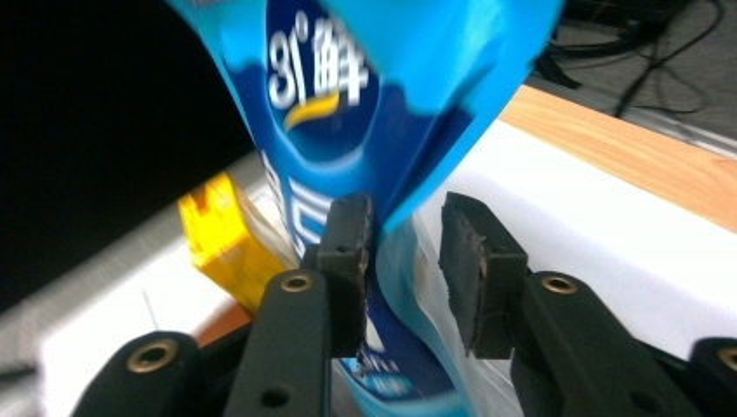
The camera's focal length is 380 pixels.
What's the camera-distance offset of the spot at (558, 228) beyond the spot at (485, 355) (meters)? Roughly is fine. 0.21 m
For my depth test, please say which of the spot at (513, 263) and the spot at (543, 226) is the farther object. the spot at (543, 226)
So is the spot at (362, 256) further from the camera than 0.1 m, would you say? Yes or no? no
Estimate how far from the lens the spot at (115, 311) is. Answer in meters. Roughly is fine. 0.39 m
Please determine how far apart the spot at (485, 355) and the spot at (115, 311) are. Answer in meters. Roughly is fine. 0.42 m
Using depth, how far is the spot at (558, 228) from the spot at (630, 92) (meters)? Roughly is fine. 1.17 m
What distance is the spot at (630, 92) from the camera at (meters)? Roughly is fine. 1.18 m
Please estimate how far the spot at (513, 263) lies from the spot at (543, 226). Answer in meters. Roughly is fine. 0.25 m
